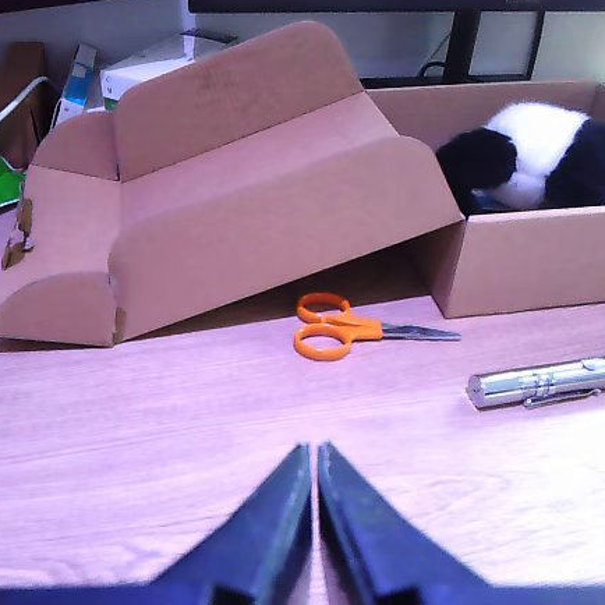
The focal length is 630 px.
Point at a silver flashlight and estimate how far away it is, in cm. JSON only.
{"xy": [568, 378], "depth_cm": 32.2}
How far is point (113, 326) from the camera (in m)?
0.340
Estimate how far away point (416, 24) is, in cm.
65.1
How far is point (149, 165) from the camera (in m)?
0.487
